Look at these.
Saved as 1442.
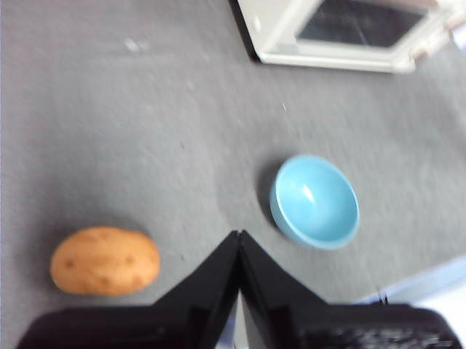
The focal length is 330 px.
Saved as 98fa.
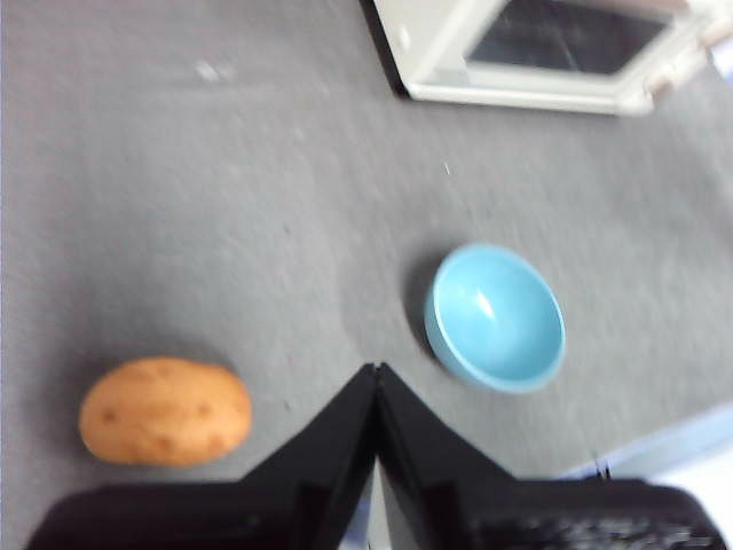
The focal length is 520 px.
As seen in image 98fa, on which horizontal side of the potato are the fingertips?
right
